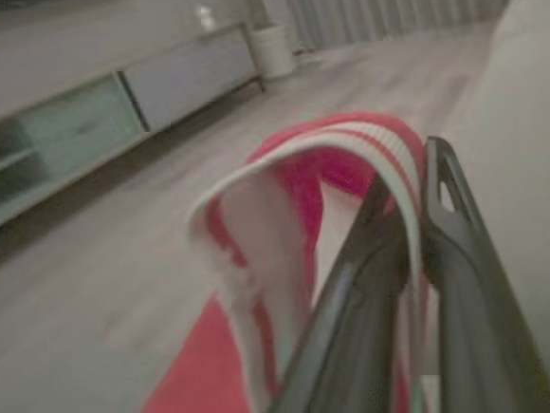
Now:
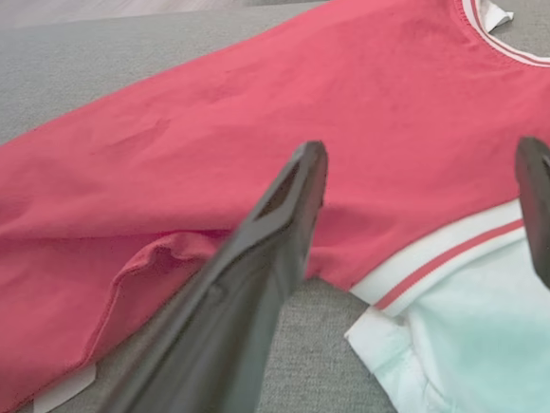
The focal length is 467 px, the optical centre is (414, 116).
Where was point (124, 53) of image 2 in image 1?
out of view
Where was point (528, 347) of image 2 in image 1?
out of view
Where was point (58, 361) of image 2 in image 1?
out of view
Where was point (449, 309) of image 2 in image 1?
out of view
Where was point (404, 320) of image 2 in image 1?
out of view
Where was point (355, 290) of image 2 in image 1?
out of view
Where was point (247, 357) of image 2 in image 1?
on the gripper
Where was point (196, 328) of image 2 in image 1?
on the gripper
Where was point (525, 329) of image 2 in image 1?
out of view
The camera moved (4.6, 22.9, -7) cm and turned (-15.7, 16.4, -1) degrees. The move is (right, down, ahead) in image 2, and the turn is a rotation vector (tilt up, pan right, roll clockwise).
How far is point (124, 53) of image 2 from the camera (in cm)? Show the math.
Same point in image 1: out of view, so can't triangulate
Depth ≈ 37.1 cm
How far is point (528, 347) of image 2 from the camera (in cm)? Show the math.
Same point in image 1: out of view, so can't triangulate
Depth ≈ 15.9 cm
